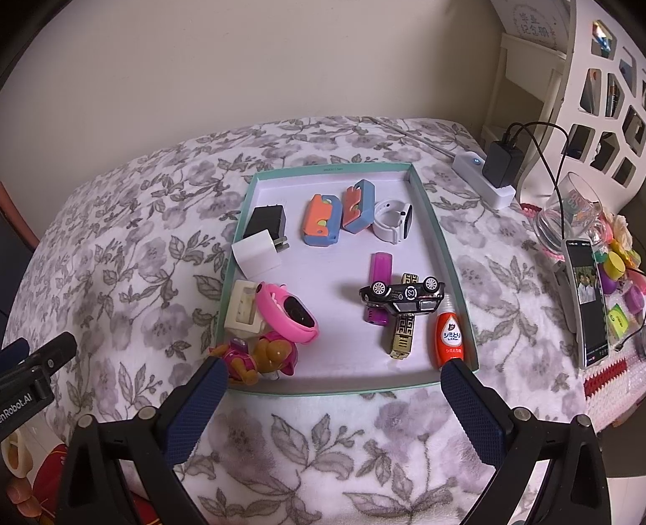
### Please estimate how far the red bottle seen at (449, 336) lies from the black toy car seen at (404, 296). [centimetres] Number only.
6.0

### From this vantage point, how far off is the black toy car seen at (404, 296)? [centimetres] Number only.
19.9

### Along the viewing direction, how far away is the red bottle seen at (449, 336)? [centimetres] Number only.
20.4

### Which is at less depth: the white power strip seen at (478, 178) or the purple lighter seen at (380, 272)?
purple lighter

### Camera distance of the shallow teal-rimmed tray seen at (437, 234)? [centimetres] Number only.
27.4

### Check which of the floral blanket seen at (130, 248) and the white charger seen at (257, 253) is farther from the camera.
floral blanket

